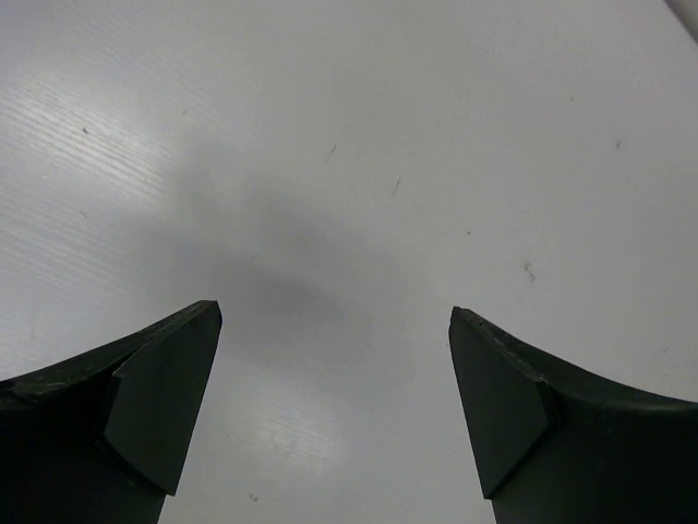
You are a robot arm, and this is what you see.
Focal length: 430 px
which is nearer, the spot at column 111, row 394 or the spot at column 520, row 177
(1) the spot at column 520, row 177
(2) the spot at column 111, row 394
(2) the spot at column 111, row 394
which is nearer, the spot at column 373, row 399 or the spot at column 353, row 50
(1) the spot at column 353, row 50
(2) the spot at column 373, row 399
(1) the spot at column 353, row 50
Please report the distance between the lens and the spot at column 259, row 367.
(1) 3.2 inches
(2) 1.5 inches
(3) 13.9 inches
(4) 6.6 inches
(3) 13.9 inches
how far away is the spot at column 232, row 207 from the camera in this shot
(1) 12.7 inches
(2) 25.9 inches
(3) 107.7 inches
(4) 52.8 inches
(1) 12.7 inches
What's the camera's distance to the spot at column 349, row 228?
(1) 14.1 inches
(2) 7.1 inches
(1) 14.1 inches
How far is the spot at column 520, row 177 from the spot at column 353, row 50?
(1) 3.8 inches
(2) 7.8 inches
(2) 7.8 inches
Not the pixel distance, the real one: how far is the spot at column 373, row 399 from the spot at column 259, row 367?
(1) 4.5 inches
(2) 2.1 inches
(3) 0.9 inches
(1) 4.5 inches
